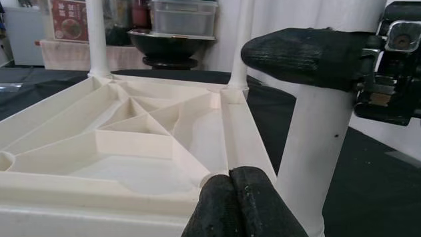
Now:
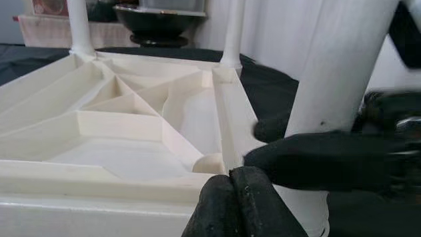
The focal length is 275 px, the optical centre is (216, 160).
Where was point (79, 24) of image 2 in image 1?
[97, 49]
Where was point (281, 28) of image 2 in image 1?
hidden
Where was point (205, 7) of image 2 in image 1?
[214, 31]
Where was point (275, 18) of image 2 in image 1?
hidden
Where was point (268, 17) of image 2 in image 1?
hidden
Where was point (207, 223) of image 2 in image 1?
on the gripper
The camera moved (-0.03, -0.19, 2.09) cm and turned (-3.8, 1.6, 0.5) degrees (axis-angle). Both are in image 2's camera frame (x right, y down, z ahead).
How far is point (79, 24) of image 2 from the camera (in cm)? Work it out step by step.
Match in image 1: (97, 49)
Lens distortion: too large to triangulate
Depth by eye ≈ 46.6 cm
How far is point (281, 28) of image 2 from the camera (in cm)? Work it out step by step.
Match in image 1: hidden, so can't triangulate
Depth by eye ≈ 67.8 cm
